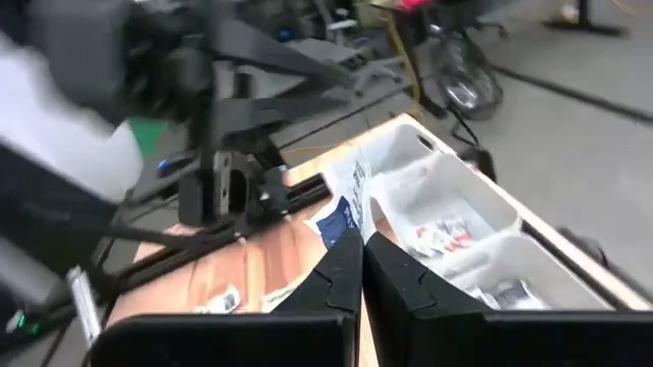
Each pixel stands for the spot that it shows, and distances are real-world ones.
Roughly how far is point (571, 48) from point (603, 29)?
26.9cm

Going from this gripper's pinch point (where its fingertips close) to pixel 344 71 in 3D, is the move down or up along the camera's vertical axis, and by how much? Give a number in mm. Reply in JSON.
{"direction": "up", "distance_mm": 82}

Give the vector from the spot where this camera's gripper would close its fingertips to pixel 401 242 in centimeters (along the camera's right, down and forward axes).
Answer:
(9.4, 6.9, 38.8)

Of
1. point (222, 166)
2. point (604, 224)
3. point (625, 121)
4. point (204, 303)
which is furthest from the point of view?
point (625, 121)

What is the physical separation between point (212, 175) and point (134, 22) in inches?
3.48

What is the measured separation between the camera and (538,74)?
7.566 ft

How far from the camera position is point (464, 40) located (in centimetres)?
211.7

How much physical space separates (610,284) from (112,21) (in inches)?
18.67

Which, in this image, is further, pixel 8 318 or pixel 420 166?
pixel 8 318

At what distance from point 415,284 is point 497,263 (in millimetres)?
358

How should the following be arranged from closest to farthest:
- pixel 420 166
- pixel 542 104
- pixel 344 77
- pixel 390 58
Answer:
pixel 344 77
pixel 420 166
pixel 542 104
pixel 390 58

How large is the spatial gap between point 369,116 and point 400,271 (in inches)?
109.73

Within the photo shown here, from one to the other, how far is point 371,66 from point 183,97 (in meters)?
3.355

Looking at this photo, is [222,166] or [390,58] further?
[390,58]

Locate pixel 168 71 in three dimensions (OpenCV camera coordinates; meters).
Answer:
(-0.092, -0.063, 0.185)

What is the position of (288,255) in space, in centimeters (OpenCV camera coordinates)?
(-7.9, 13.0, 60.0)

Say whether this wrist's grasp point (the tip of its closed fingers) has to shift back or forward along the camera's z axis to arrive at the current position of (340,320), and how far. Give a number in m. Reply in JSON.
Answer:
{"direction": "back", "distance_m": 0.074}

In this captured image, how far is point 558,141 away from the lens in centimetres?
173.8

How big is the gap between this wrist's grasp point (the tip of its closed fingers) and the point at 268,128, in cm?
11.2

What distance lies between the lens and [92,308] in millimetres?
649

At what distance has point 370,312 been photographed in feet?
0.289

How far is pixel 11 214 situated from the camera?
1.853 feet

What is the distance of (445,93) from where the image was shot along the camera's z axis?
77.78 inches

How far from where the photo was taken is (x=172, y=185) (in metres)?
0.948

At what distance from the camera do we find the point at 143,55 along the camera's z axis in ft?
0.548

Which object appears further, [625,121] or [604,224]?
[625,121]

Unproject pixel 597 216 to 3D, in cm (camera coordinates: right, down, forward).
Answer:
(107.9, 13.3, 132.8)
